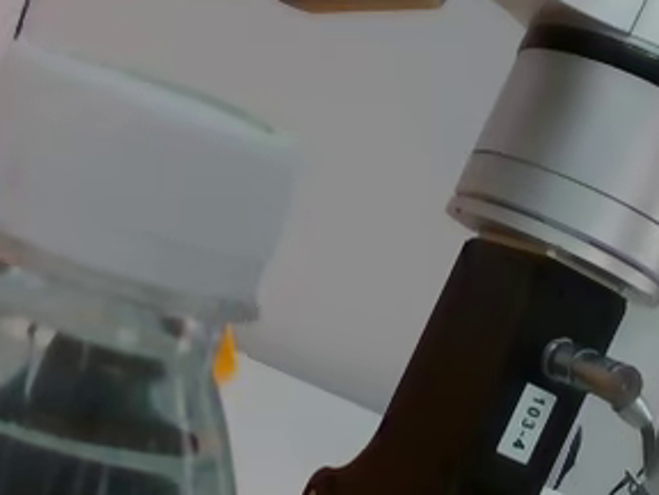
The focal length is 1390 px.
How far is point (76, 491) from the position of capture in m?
0.131

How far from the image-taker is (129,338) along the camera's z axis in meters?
0.133

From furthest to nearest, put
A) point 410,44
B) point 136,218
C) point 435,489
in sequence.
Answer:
point 410,44 → point 435,489 → point 136,218

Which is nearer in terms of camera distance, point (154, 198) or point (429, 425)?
point (154, 198)

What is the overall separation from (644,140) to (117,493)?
240 millimetres

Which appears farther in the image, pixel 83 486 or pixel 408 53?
pixel 408 53

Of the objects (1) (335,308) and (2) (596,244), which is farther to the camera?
(1) (335,308)

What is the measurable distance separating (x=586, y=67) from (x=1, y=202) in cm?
24.5

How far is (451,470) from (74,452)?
0.216 metres

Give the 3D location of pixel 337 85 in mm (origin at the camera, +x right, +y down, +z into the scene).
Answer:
(5, -94, 818)

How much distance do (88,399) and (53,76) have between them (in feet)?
0.099

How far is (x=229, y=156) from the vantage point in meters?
0.132

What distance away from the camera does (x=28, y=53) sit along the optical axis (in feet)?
0.433

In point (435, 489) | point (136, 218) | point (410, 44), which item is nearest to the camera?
point (136, 218)

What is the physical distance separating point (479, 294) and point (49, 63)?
0.774ft

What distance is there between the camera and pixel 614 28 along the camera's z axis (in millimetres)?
350

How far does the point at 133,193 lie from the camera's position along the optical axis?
12.8 centimetres

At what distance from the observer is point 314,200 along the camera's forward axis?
82.6 centimetres

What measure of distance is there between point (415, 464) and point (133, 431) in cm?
22.1

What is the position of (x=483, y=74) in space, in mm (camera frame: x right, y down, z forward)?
(88, -98, 799)

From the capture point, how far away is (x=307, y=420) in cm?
71.7

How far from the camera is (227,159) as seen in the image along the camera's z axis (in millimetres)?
132

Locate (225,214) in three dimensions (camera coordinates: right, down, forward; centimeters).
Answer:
(-1.0, -0.3, 13.2)
